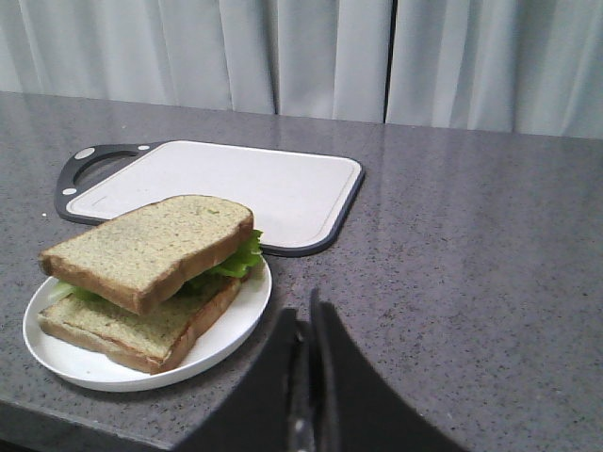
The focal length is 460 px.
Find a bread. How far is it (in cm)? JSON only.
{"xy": [137, 258], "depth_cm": 32.7}
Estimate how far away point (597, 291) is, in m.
0.392
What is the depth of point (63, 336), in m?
0.338
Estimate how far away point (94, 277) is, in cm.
31.3
